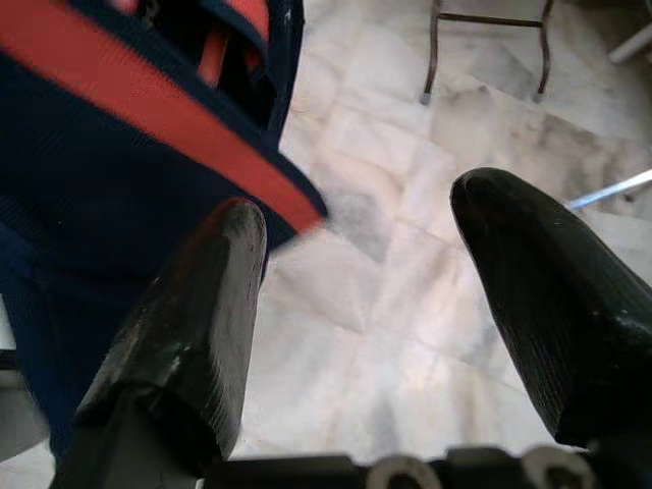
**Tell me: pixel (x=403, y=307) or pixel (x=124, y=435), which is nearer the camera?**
pixel (x=124, y=435)

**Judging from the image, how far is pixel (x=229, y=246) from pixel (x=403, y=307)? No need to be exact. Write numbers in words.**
ninety-three centimetres

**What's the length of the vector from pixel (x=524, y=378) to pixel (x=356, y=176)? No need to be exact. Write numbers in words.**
ninety-seven centimetres

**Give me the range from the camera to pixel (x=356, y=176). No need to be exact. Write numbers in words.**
one hundred three centimetres

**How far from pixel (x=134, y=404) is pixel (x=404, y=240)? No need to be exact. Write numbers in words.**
ninety-nine centimetres

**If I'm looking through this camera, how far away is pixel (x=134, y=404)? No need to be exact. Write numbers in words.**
six centimetres

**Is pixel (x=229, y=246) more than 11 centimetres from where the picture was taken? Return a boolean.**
false

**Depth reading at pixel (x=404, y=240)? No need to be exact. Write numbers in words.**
one hundred two centimetres

